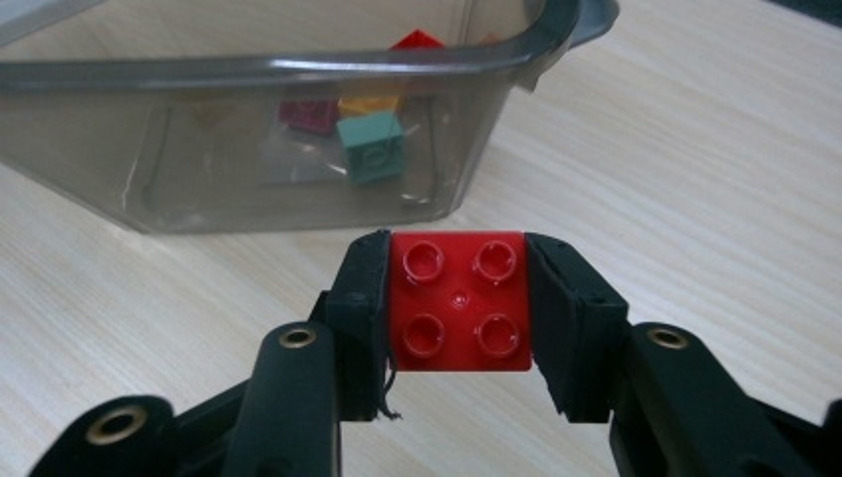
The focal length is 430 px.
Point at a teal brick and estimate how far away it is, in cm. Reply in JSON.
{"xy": [370, 134], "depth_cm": 15.6}
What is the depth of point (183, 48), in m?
0.282
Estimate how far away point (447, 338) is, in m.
0.094
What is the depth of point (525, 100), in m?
0.285
